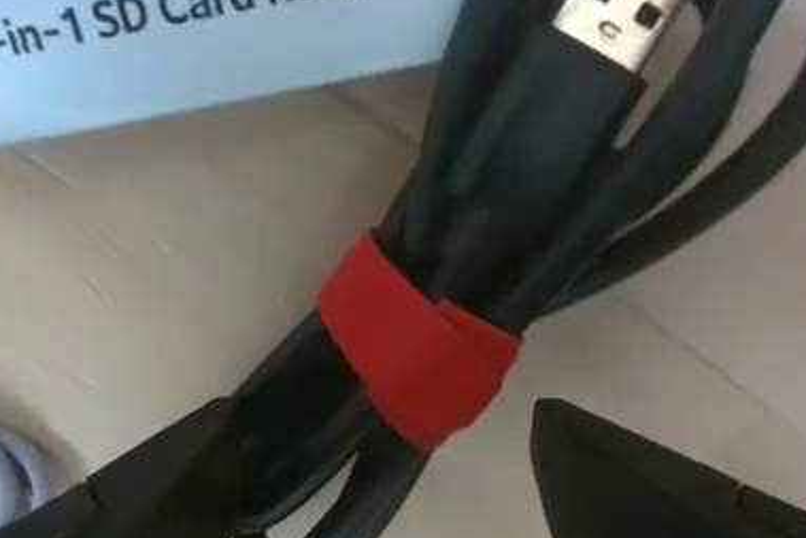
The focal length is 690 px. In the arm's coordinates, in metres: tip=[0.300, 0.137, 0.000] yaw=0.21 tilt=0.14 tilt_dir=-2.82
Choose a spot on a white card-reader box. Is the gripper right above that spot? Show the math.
White card-reader box: pixel (101, 13)
Going straight down, the gripper lands at: (390, 422)
Error right in the image ≈ -0.036 m
Error up in the image ≈ 0.059 m
Image right, in the arm's axes = (cos(yaw), sin(yaw)) = (cos(0.21), sin(0.21)) = (0.978, 0.208)
Image up, in the arm's axes = (-sin(yaw), cos(yaw)) = (-0.208, 0.978)
Move = error right × image right + error up × image up = -0.036 × (0.978, 0.208) + 0.059 × (-0.208, 0.978) = (-0.047, 0.050) m
Target = tip + move = (0.300, 0.137) + (-0.047, 0.050) = (0.253, 0.187) m
Length of the move = √((-0.047)² + 0.050²) = 0.069 m
Lined up (within 0.02 m)? 0.069 ≥ 0.02, so no
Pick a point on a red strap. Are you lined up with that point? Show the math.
Red strap: pixel (417, 343)
Going straight down, the gripper lands at: (390, 422)
Error right in the image ≈ 0.003 m
Error up in the image ≈ 0.021 m
Image right, in the arm's axes = (cos(yaw), sin(yaw)) = (cos(0.21), sin(0.21)) = (0.978, 0.208)
Image up, in the arm's axes = (-sin(yaw), cos(yaw)) = (-0.208, 0.978)
Move = error right × image right + error up × image up = 0.003 × (0.978, 0.208) + 0.021 × (-0.208, 0.978) = (-0.001, 0.021) m
Target = tip + move = (0.300, 0.137) + (-0.001, 0.021) = (0.299, 0.158) m
Length of the move = √((-0.001)² + 0.021²) = 0.021 m
Lined up (within 0.02 m)? 0.021 ≥ 0.02, so no
